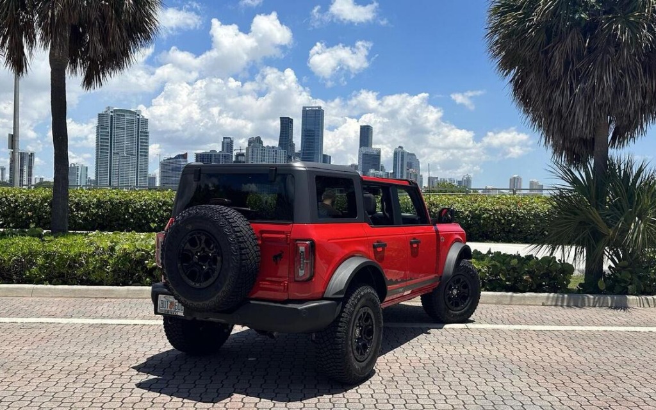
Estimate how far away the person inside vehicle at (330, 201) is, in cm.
489.8
